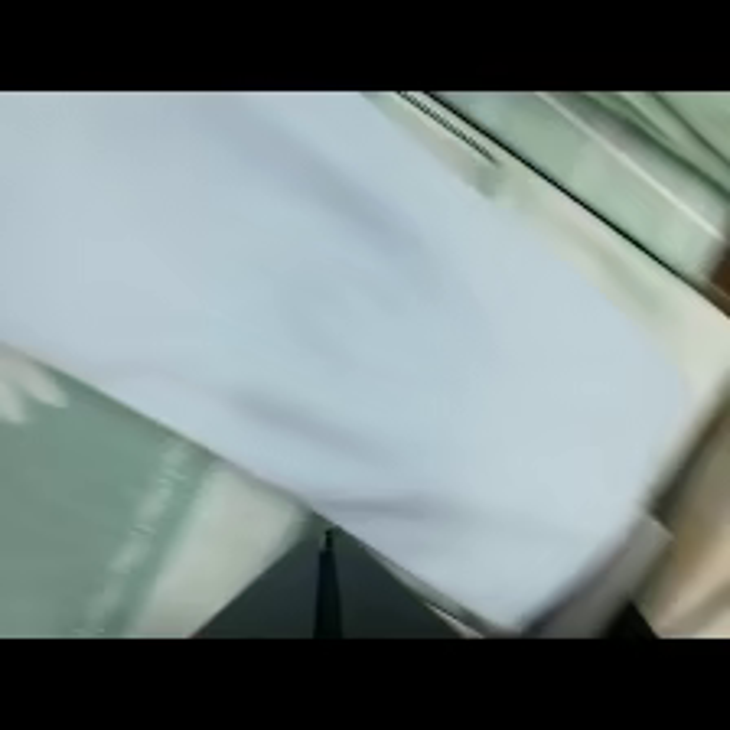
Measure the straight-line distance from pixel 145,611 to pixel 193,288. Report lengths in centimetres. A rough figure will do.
19
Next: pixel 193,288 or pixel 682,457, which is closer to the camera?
pixel 193,288
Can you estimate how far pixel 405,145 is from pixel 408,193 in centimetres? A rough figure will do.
2
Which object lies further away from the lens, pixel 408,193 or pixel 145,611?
pixel 145,611
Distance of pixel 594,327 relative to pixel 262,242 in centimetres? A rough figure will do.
18
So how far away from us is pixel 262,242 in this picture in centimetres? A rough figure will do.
36
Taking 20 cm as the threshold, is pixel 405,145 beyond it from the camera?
Yes.
